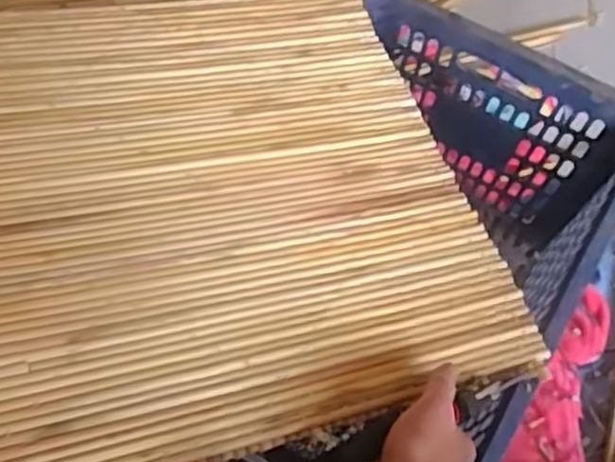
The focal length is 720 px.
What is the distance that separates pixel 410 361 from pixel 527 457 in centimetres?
37.7

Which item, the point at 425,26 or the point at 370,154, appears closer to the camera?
the point at 370,154

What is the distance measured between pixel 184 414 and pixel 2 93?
31.3 centimetres

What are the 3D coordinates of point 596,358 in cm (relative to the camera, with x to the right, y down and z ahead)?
(35.8, 16.0, 92.0)

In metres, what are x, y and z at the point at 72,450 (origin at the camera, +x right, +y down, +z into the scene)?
(-0.150, 0.140, 0.443)

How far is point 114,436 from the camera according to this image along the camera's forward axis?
455mm

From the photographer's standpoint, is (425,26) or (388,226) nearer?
(388,226)

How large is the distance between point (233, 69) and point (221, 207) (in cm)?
15.9

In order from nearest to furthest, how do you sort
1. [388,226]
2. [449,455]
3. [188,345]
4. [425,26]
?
[449,455] < [188,345] < [388,226] < [425,26]

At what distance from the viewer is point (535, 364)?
0.594 metres

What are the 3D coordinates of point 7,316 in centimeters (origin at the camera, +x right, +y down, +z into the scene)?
(-20.9, 6.0, 48.2)

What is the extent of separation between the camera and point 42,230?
52.8 centimetres

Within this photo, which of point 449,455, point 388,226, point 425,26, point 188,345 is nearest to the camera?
point 449,455

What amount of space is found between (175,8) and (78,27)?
10.1 cm

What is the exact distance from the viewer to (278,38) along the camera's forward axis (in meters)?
0.711

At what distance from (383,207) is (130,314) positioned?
246 millimetres

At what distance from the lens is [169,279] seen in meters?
0.536

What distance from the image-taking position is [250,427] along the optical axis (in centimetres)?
48.9

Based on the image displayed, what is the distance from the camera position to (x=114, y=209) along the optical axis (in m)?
0.557

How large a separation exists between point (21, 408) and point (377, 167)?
36.9 cm

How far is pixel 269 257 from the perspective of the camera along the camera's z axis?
22.65 inches

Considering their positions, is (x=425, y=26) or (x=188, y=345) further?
(x=425, y=26)

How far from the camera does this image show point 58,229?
53.3cm
